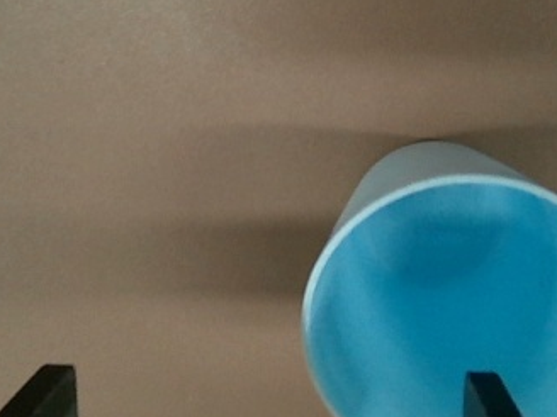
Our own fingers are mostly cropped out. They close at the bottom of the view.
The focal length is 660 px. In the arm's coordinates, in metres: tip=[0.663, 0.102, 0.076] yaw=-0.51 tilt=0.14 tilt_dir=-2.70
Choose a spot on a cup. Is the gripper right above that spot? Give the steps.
Cup: pixel (469, 324)
Going straight down, the gripper lands at: (301, 279)
Error right in the image ≈ 0.057 m
Error up in the image ≈ -0.003 m
Image right, in the arm's axes = (cos(yaw), sin(yaw)) = (cos(-0.51), sin(-0.51)) = (0.873, -0.488)
Image up, in the arm's axes = (-sin(yaw), cos(yaw)) = (0.488, 0.873)
Move = error right × image right + error up × image up = 0.057 × (0.873, -0.488) + (-0.003) × (0.488, 0.873) = (0.048, -0.030) m
Goal = tip + move = (0.663, 0.102) + (0.048, -0.030) = (0.711, 0.072) m
Distance to move = √(0.048² + (-0.030)²) = 0.057 m
Lined up (within 0.02 m)? 0.057 ≥ 0.02, so no
